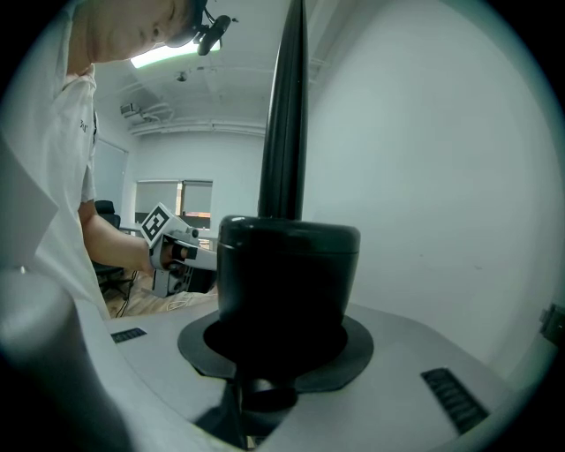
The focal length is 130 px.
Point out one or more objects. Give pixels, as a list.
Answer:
- black knob (287, 274)
- black post (285, 106)

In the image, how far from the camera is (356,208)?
77.8 centimetres

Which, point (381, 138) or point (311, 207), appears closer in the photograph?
point (381, 138)

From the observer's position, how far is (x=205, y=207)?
2.537 metres

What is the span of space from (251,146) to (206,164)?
1.029 metres

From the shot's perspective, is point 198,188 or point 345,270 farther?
point 198,188

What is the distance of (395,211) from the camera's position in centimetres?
50.9

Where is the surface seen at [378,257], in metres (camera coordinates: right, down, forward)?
(0.498, 0.160, 0.590)

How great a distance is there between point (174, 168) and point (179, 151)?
389mm

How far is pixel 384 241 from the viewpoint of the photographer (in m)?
0.563

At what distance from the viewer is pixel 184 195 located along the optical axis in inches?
95.82

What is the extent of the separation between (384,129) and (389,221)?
498 mm

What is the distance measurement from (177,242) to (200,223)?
2.705 meters

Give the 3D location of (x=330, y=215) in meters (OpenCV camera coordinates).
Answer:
(0.406, -0.087, 1.063)

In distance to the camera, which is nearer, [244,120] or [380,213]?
[380,213]

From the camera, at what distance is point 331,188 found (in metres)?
1.059

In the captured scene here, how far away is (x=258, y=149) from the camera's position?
261.3cm

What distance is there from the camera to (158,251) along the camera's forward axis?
16.4 cm
